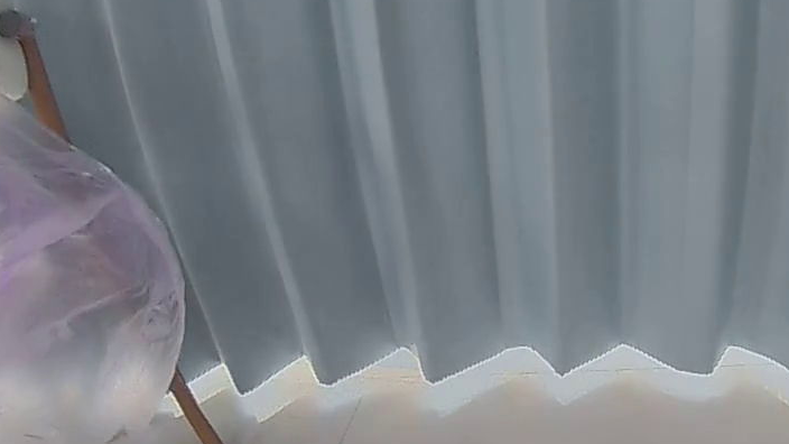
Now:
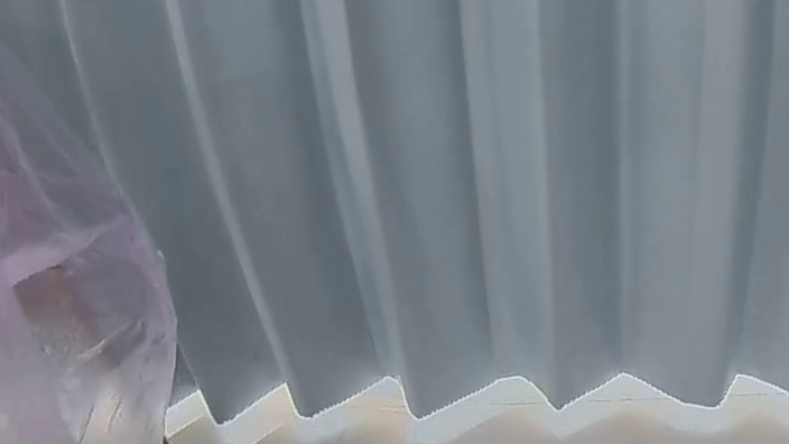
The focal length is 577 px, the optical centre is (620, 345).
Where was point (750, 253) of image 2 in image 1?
[739, 231]
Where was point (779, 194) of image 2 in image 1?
[765, 176]
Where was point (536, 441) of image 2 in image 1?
[540, 405]
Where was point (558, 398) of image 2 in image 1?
[561, 366]
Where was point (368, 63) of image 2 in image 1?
[394, 55]
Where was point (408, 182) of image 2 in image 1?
[428, 163]
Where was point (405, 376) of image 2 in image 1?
[420, 345]
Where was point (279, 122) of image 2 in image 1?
[310, 109]
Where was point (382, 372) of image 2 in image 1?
[398, 343]
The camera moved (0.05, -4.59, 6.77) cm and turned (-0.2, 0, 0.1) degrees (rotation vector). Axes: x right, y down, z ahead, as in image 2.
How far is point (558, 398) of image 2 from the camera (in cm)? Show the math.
Match in image 1: (561, 366)
Lens distortion: small
With the camera's turn undone = (561, 366) rotated by (0.2, 0, -0.1) degrees = (561, 364)
Disparity in y = 364 − 398 = -34 px
Pixels from centre = 364 − 345 = 19 px
Depth = (focal length × move down − pixels from centre × move ahead) / disparity = (577 × (-4.59) − 19 × 6.77) / (-34) = (-2648.43 − 128.63) / (-34) = -2777.06 / (-34) = 81.7 cm
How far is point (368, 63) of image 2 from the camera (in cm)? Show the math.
Match in image 1: (394, 55)
Lens distortion: too large to triangulate
Depth ≈ 55.9 cm
